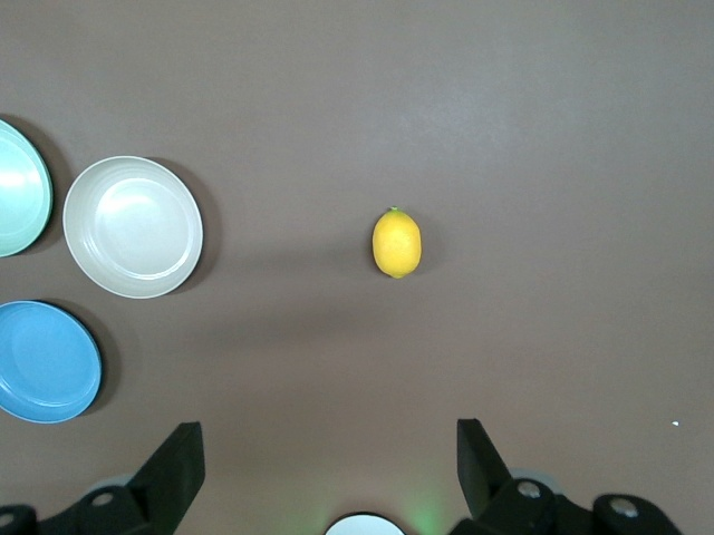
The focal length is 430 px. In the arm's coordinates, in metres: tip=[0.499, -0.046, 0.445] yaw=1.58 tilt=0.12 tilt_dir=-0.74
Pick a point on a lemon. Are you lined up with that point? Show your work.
Lemon: at (397, 236)
Going straight down, the gripper lands at: (372, 252)
Offset right in the picture ≈ 0.032 m
Offset up in the picture ≈ 0.022 m
Picture right, in the arm's axes = (cos(yaw), sin(yaw)) = (cos(1.58), sin(1.58)) = (-0.009, 1.000)
Picture up, in the arm's axes = (-sin(yaw), cos(yaw)) = (-1.000, -0.009)
Move = offset right × picture right + offset up × picture up = 0.032 × (-0.009, 1.000) + 0.022 × (-1.000, -0.009) = (-0.022, 0.032) m
New position = tip + move = (0.499, -0.046) + (-0.022, 0.032) = (0.477, -0.014) m
Distance to move = √((-0.022)² + 0.032²) = 0.039 m
Lined up (within 0.02 m)? 0.039 ≥ 0.02, so no
